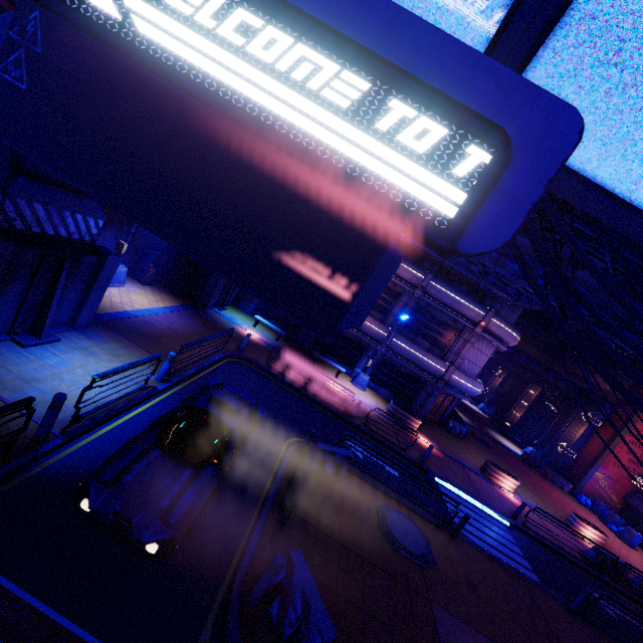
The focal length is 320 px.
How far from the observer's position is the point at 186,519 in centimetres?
586

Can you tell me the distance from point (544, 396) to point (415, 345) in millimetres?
27450

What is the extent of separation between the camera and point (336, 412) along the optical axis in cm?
1653

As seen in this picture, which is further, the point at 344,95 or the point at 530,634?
the point at 530,634

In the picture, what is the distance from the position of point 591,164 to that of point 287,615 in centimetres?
822

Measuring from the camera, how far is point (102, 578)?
17.2ft

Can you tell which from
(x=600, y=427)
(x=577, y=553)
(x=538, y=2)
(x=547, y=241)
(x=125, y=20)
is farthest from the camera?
(x=600, y=427)

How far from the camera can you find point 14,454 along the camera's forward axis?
6.02 metres

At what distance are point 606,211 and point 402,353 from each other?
1939 centimetres

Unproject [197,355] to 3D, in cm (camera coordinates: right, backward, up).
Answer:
(-531, -1375, -144)

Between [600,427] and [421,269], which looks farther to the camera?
[600,427]

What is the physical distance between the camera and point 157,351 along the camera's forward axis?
12.2 m

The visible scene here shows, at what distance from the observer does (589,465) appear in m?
29.4

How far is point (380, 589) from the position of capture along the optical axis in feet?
25.8

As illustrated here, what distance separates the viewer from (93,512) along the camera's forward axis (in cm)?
570

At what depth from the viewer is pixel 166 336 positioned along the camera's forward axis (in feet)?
45.1

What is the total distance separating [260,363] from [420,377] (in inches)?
503

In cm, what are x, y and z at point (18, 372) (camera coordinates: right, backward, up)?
(-732, -777, -123)

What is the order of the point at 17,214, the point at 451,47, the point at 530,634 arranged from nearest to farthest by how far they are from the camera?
the point at 451,47 → the point at 17,214 → the point at 530,634

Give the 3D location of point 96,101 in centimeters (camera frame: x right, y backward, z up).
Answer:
(-126, -181, 124)

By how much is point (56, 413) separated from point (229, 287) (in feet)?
51.1

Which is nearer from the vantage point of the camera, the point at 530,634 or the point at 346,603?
the point at 346,603

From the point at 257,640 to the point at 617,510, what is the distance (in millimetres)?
38723
